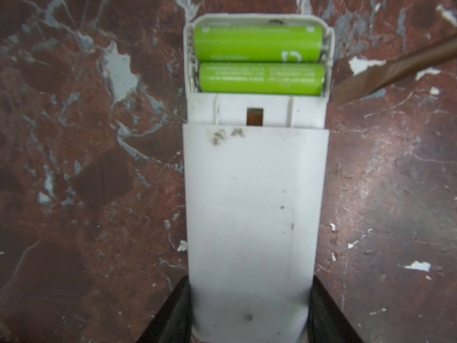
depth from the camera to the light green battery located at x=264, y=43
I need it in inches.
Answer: 2.6 in
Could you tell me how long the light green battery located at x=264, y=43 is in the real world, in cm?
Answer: 4.3 cm
